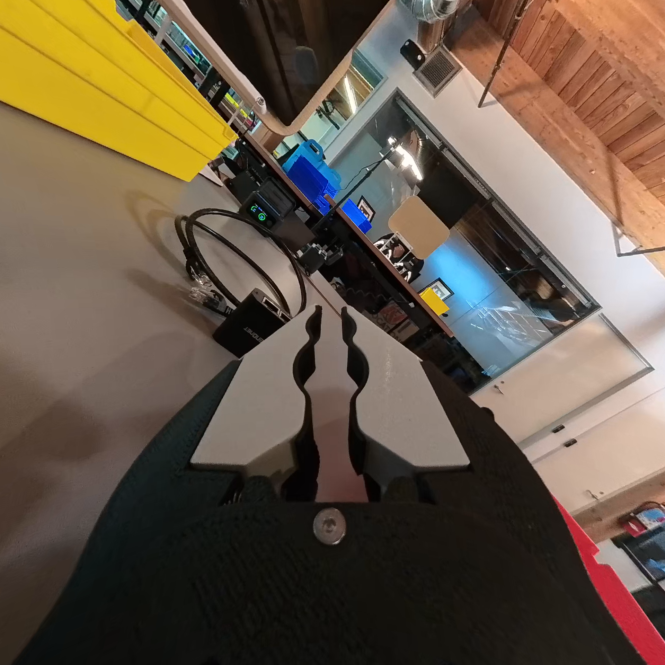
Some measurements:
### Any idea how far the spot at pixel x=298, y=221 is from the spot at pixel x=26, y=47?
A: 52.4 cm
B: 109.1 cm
A

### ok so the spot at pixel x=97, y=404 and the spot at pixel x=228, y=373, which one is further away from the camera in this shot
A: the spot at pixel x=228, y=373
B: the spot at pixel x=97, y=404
B

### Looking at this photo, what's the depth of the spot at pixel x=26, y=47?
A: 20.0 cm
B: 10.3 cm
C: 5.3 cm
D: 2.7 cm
A

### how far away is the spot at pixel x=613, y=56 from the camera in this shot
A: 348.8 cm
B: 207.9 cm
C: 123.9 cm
B

